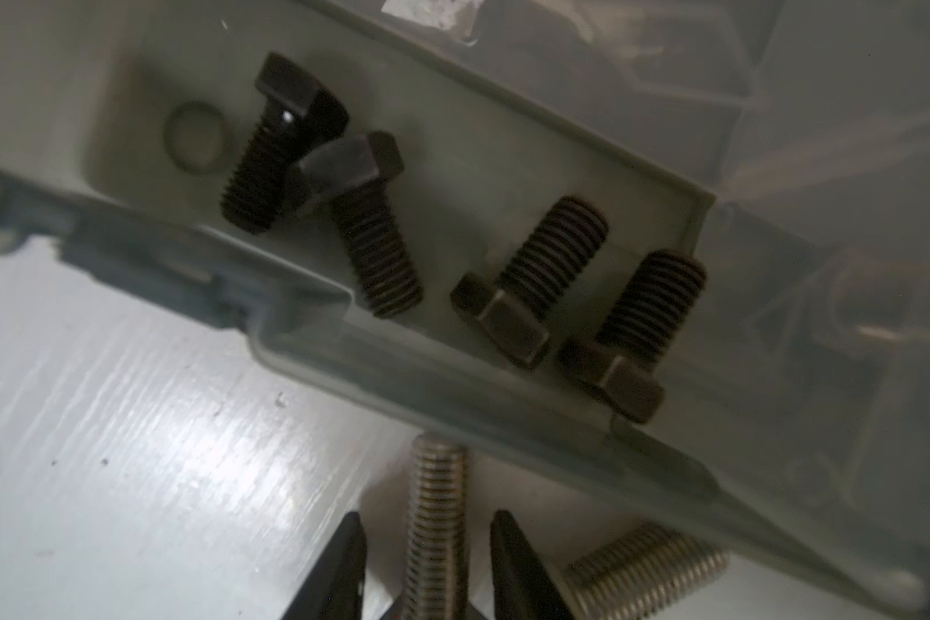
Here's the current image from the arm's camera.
Q1. How far does the silver screw located at [439, 544] sit to either side of the jaws?
A1. right by 0.3 cm

